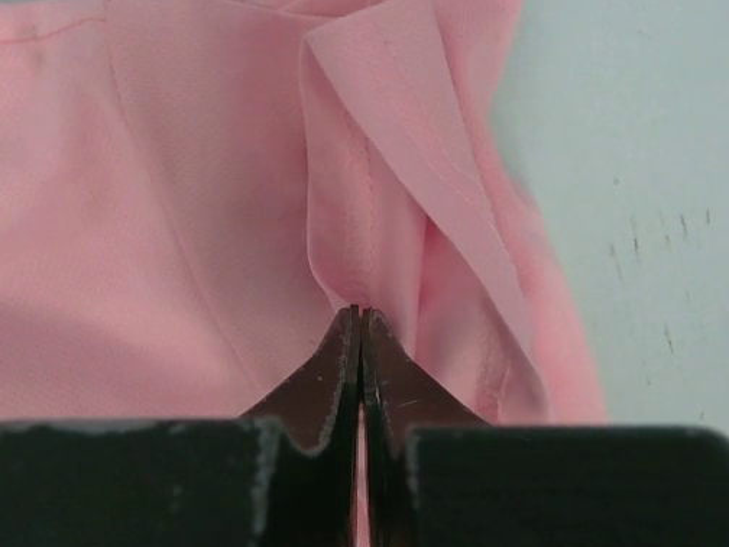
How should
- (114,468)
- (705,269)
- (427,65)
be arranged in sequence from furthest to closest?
(705,269), (427,65), (114,468)

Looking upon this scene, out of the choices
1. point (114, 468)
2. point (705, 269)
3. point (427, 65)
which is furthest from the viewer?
point (705, 269)

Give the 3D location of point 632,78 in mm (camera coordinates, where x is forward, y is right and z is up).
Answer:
(157, 76, 55)

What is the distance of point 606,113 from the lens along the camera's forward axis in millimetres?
158

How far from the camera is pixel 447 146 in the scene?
5.83 inches

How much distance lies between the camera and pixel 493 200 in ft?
0.52

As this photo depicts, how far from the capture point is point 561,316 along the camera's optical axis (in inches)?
6.44

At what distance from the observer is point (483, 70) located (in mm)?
152

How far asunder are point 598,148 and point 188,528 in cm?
15.7

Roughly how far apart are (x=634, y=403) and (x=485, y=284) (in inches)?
2.29

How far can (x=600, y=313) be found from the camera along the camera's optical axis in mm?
164

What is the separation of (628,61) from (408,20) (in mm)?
66

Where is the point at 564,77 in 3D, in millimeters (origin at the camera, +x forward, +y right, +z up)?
(157, 57, 55)

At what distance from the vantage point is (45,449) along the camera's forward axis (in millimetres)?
33

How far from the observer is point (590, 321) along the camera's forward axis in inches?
6.48

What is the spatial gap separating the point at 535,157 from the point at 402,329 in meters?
0.06

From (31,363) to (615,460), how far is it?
0.558 ft

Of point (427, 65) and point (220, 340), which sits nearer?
point (427, 65)

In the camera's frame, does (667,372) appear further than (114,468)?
Yes

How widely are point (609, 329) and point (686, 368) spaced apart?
0.03 metres

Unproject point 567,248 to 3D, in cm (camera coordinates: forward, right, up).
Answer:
(16.2, 5.9, 0.7)

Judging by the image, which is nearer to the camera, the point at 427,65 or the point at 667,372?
the point at 427,65

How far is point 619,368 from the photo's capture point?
0.17m
